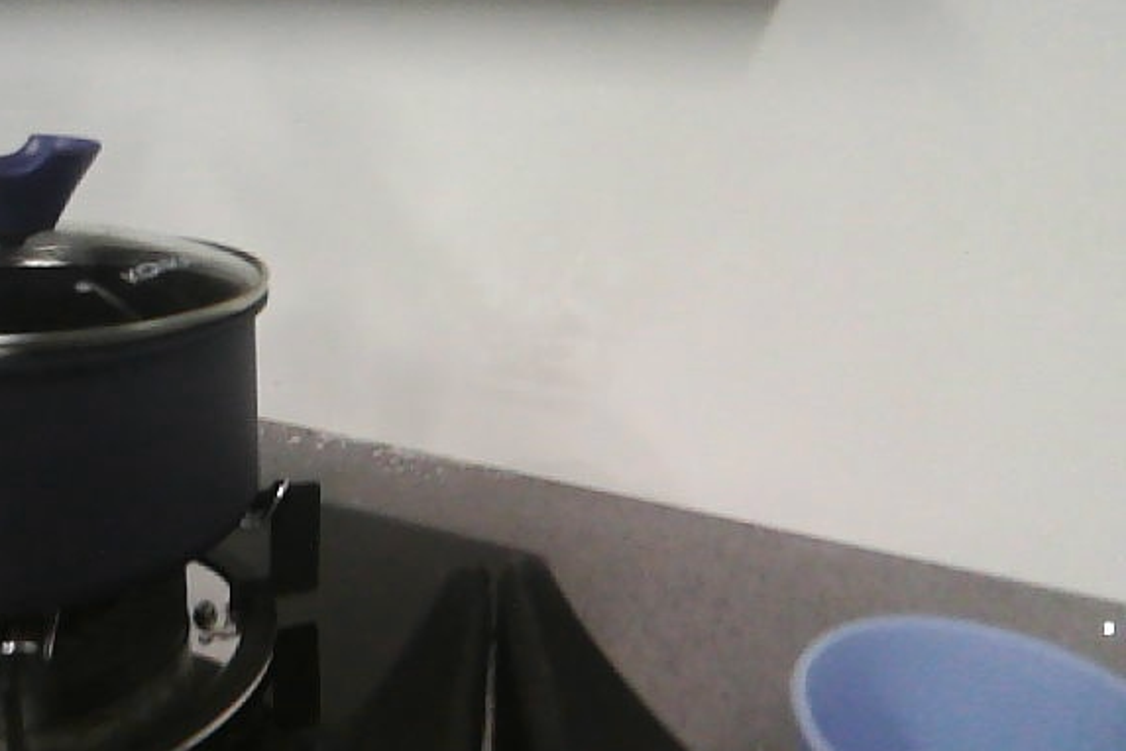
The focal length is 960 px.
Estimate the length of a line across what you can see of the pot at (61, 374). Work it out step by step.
Real size ≈ 15.5 cm
Edges: (67, 138), (67, 606)
Size in the image = 606 − 138 = 468 px
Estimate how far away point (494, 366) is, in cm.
58.2
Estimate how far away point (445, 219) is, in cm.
56.8
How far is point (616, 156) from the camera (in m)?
0.519
